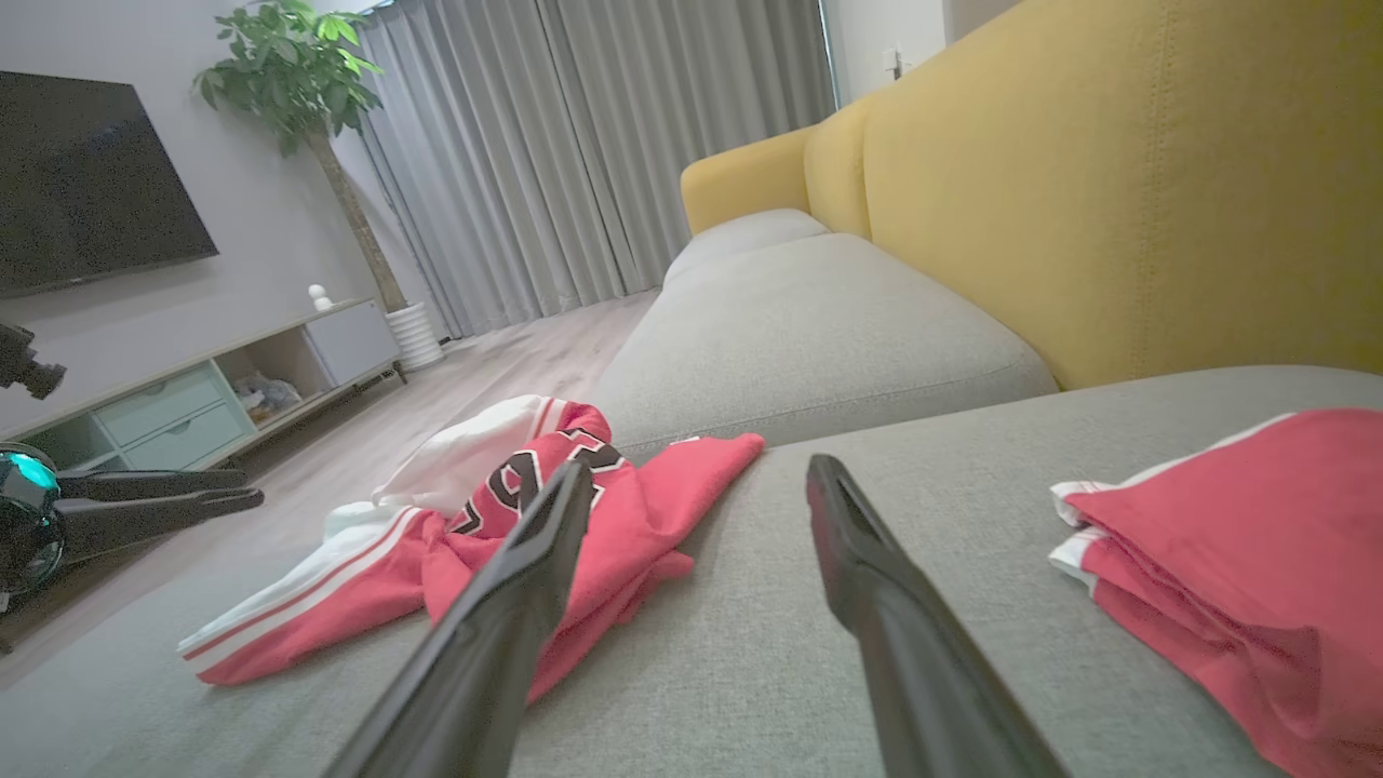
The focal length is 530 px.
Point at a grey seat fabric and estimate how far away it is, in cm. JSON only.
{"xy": [800, 344], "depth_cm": 62.2}
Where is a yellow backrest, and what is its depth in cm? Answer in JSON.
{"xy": [1120, 155], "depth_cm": 41.5}
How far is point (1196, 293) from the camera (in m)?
0.421
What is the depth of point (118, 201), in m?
1.876
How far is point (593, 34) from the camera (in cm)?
305.2
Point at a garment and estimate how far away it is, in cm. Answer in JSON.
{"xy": [439, 536], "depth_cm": 30.1}
